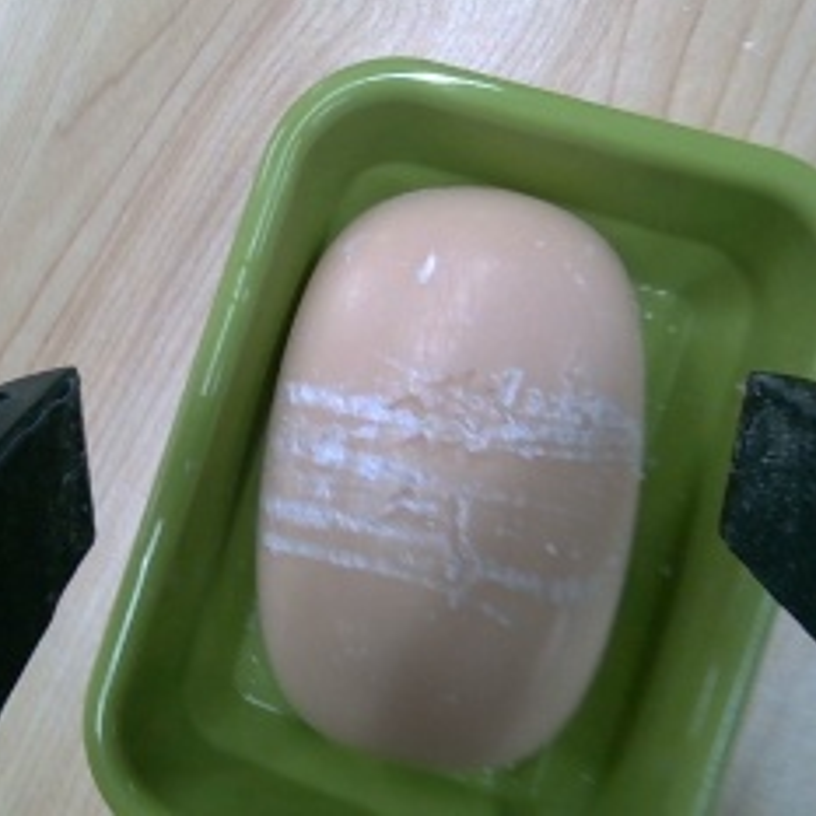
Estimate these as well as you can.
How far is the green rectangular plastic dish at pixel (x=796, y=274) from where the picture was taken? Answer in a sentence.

The green rectangular plastic dish at pixel (x=796, y=274) lies at roughly 12 cm from the camera.

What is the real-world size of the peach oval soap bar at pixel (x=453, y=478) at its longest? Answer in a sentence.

The overall length of the peach oval soap bar at pixel (x=453, y=478) works out to 9 cm.

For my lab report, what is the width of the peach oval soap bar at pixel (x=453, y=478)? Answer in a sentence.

A gripper closing on the peach oval soap bar at pixel (x=453, y=478) needs an opening of about 6 cm.

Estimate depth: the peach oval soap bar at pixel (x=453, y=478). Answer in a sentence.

The distance between the lens and the peach oval soap bar at pixel (x=453, y=478) is 11 cm.

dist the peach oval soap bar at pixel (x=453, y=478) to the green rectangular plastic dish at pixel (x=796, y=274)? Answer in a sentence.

Going straight from the peach oval soap bar at pixel (x=453, y=478) to the green rectangular plastic dish at pixel (x=796, y=274) covers 6 cm.

